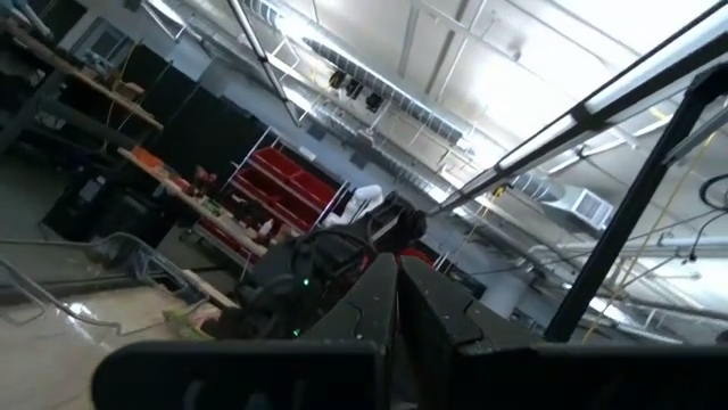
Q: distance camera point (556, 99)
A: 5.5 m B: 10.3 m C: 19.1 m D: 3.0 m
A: D
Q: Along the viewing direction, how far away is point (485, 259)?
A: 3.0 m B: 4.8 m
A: B
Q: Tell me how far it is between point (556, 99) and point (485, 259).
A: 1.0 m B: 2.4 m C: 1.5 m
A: B
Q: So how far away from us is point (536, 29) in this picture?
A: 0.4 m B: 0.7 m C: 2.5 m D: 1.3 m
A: C
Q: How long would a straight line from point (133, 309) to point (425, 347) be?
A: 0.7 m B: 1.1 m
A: A
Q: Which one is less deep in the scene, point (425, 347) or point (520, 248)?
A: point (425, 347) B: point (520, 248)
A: A
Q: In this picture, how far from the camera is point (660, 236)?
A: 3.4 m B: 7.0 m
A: A
